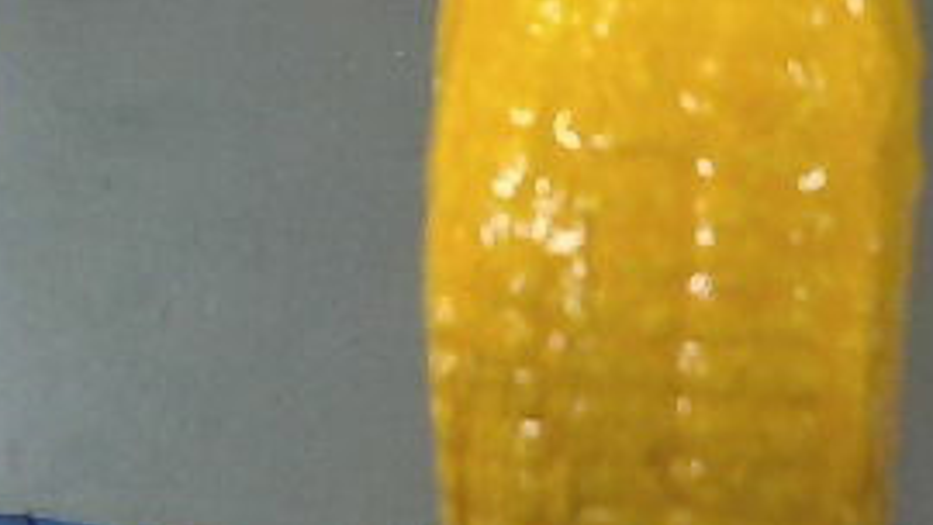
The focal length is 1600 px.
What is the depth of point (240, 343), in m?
0.335
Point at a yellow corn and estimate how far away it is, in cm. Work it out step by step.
Position in the image: (668, 329)
Endpoints: (426, 333), (902, 346)
Apparent size = sqrt((902 - 426)^2 + (346 - 333)^2) = 476 px
Physical size: about 4.1 cm
Distance = focal length * physical size / apparent size = 1600 * 4.1 / 476 = 13.8 cm
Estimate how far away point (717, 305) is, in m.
0.131
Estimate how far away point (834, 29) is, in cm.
13.2
